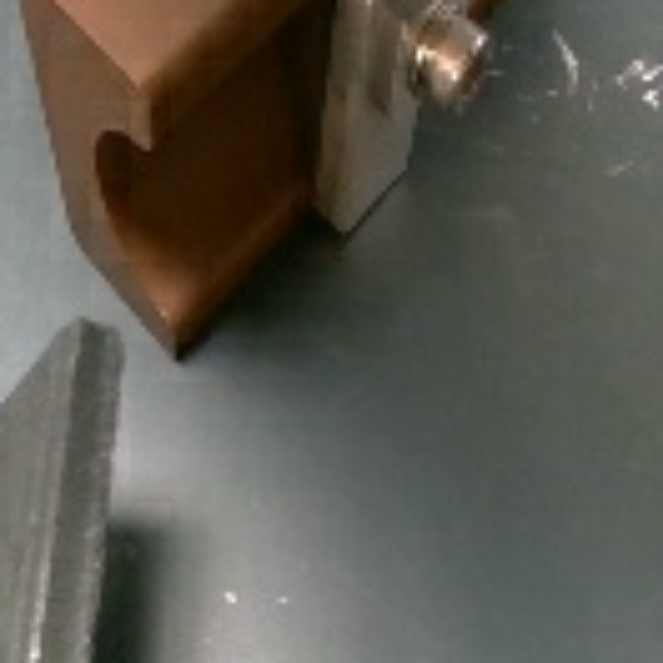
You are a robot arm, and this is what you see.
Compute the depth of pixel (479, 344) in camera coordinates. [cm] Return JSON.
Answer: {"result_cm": 13.4}
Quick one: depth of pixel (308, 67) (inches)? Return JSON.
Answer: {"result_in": 5.1}
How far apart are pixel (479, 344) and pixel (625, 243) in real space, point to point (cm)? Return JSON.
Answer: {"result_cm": 3.2}
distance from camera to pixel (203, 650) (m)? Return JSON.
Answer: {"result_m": 0.110}
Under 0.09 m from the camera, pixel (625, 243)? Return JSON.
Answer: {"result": false}
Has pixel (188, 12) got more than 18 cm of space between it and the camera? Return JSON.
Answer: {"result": false}
